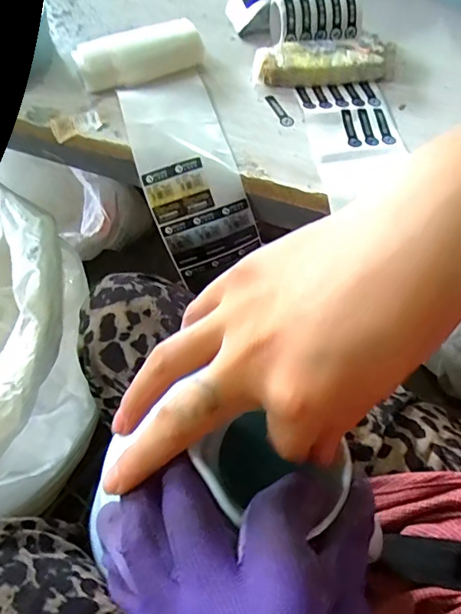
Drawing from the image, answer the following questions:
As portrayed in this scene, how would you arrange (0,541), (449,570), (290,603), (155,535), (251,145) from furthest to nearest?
(251,145) → (0,541) → (449,570) → (155,535) → (290,603)

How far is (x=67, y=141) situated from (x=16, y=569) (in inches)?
16.01

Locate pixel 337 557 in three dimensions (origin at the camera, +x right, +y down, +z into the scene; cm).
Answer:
(4.6, 10.8, 19.6)

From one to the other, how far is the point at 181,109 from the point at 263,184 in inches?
5.19

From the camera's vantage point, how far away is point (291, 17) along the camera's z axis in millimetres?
528

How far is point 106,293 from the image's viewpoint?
43.1cm

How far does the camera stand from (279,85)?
52.4 centimetres

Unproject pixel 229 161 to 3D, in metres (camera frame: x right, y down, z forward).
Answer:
(-0.001, -0.151, 0.477)

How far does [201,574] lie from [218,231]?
1.211 feet

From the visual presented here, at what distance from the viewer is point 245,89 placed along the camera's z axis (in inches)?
20.94

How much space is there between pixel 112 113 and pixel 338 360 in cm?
44.7

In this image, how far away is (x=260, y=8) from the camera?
557 millimetres

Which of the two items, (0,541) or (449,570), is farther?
(0,541)

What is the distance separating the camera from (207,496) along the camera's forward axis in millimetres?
194

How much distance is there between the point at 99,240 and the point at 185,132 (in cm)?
41.0

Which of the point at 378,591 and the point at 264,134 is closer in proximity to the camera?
the point at 378,591

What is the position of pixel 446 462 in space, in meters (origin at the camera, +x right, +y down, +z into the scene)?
(0.189, 0.136, 0.401)

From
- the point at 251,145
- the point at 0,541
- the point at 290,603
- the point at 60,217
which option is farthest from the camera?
the point at 60,217

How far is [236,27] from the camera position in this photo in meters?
0.577

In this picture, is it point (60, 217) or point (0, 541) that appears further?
point (60, 217)

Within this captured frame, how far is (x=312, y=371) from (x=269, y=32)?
0.550 meters

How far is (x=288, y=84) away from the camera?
52.7 cm

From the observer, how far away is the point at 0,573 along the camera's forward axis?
13.33 inches
